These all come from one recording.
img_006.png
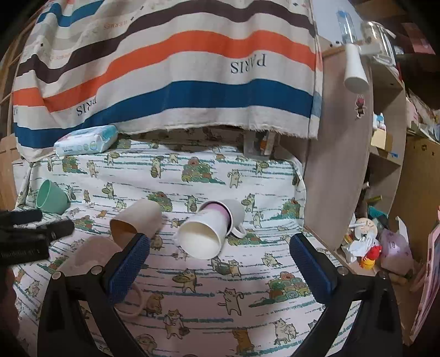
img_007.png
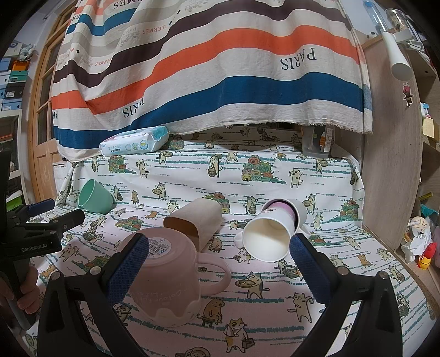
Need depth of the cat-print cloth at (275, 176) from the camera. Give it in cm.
Around 39.1cm.
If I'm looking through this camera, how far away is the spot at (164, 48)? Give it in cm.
It's 36.4cm away.
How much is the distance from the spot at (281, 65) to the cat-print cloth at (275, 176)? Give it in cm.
My estimate is 29.3cm.
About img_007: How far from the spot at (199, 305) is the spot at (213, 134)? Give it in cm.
Looks like 48.6cm.
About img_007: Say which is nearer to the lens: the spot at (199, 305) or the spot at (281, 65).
That's the spot at (199, 305).
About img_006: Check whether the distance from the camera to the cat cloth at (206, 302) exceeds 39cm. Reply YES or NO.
NO
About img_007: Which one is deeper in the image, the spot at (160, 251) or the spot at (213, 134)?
The farther one is the spot at (213, 134).
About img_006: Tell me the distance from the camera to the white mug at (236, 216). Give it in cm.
The camera is 35.9cm from the white mug at (236, 216).
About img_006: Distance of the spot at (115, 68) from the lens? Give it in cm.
The spot at (115, 68) sits about 32.9cm away.
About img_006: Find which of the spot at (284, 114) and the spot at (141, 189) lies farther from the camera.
Farther: the spot at (141, 189)
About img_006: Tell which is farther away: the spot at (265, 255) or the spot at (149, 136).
The spot at (149, 136) lies farther out.
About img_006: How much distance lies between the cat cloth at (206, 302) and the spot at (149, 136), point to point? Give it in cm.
About 50.1cm apart.
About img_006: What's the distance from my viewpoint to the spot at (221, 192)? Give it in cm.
Looks like 44.6cm.
